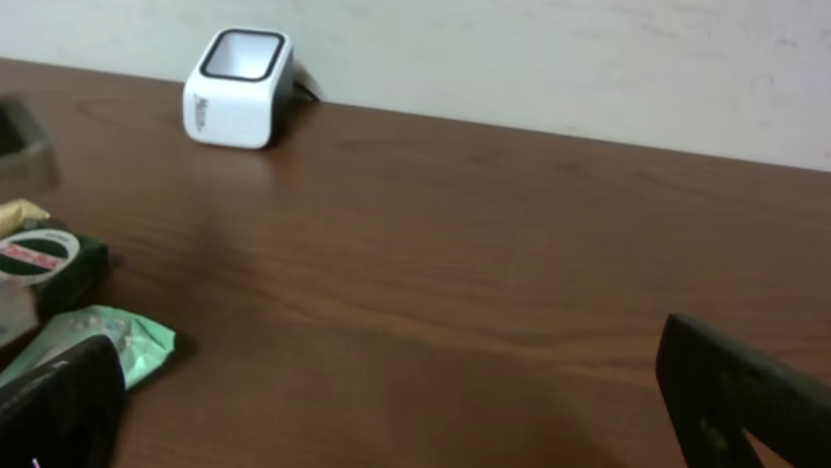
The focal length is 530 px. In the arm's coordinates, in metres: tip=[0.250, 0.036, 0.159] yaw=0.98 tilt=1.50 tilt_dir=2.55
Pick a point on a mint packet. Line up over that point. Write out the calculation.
Mint packet: at (143, 339)
Where the gripper would land: below the picture
Offset right in the picture ≈ -0.118 m
Offset up in the picture ≈ 0.138 m
Picture right, in the arm's axes = (cos(yaw), sin(yaw)) = (cos(0.98), sin(0.98)) = (0.557, 0.830)
Picture up, in the arm's axes = (-sin(yaw), cos(yaw)) = (-0.830, 0.557)
Move = offset right · picture right + offset up · picture up = -0.118 · (0.557, 0.830) + 0.138 · (-0.830, 0.557) = (-0.180, -0.021) m
Goal = tip + move = (0.250, 0.036) + (-0.180, -0.021) = (0.070, 0.015) m
Length of the move = √((-0.180)² + (-0.021)²) = 0.181 m
Lined up before the move (within 0.02 m)? 0.181 ≥ 0.02, so no
